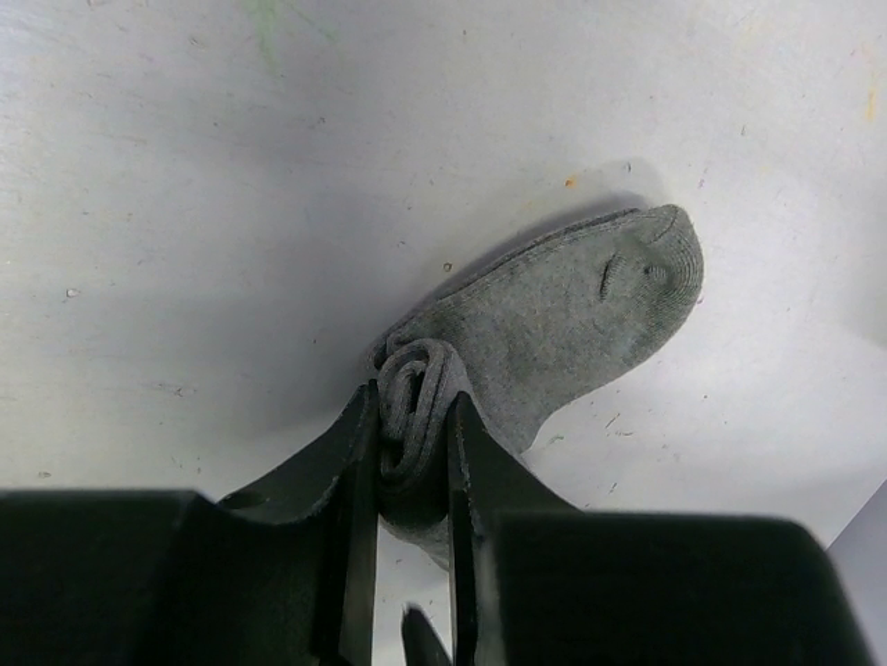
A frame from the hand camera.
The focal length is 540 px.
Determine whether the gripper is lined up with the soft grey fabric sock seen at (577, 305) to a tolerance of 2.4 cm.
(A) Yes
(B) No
B
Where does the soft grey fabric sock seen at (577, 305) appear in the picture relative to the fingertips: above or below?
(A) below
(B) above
B
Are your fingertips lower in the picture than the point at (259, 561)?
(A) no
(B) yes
A
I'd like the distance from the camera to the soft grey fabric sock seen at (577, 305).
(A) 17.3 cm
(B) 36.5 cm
A
